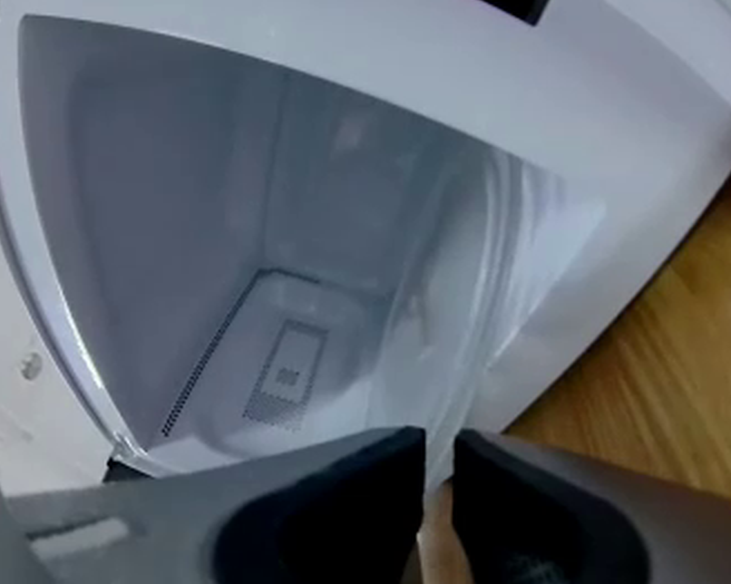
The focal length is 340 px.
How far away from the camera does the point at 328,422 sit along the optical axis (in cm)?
32.6

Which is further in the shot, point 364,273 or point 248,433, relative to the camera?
point 364,273

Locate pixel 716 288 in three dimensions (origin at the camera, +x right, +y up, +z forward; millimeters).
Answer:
(106, -1, 68)

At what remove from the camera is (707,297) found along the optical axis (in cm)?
7.1

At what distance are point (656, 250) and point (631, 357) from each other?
0.05 meters

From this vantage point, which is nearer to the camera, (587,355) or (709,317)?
(709,317)

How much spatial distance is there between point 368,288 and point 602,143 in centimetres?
38.4

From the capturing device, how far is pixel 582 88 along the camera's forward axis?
0.05 m

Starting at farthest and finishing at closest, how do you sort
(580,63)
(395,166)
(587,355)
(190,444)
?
(395,166) → (190,444) → (587,355) → (580,63)

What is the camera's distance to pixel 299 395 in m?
0.35

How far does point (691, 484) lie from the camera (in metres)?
0.06

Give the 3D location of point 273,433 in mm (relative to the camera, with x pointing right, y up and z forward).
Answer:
(-88, -130, 306)

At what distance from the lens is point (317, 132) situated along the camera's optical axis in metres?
0.30

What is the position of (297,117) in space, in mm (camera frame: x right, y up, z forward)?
(-67, 158, 287)

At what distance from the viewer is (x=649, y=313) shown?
0.310ft

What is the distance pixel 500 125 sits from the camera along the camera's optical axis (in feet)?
0.20

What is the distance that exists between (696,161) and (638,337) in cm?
7.0

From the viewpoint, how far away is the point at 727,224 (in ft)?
0.22

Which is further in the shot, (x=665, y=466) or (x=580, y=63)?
(x=665, y=466)

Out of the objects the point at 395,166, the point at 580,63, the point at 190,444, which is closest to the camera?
the point at 580,63

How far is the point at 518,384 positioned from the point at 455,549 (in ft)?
0.45

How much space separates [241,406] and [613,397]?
12.13 inches

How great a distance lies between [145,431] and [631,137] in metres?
0.33
